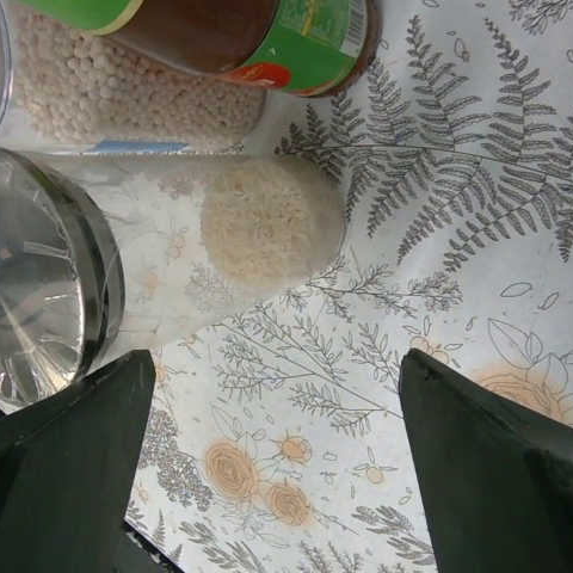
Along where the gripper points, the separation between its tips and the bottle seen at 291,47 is nine centimetres.
